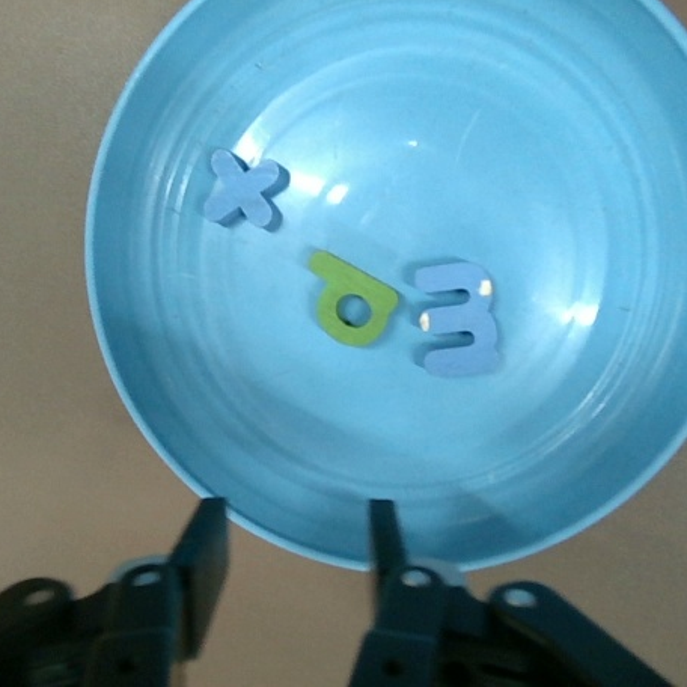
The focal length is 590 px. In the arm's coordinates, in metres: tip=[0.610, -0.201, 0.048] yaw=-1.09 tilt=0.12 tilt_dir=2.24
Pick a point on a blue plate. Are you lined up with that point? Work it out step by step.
Blue plate: at (523, 122)
Spot straight below the gripper: (314, 501)
Error right in the image ≈ 0.068 m
Error up in the image ≈ 0.124 m
Image right, in the arm's axes = (cos(yaw), sin(yaw)) = (cos(-1.09), sin(-1.09)) = (0.462, -0.887)
Image up, in the arm's axes = (-sin(yaw), cos(yaw)) = (0.887, 0.462)
Move = error right × image right + error up × image up = 0.068 × (0.462, -0.887) + 0.124 × (0.887, 0.462) = (0.141, -0.003) m
New position = tip + move = (0.610, -0.201) + (0.141, -0.003) = (0.751, -0.204) m
Distance to move = √(0.141² + (-0.003)²) = 0.141 m
Lined up (within 0.02 m)? 0.141 ≥ 0.02, so no
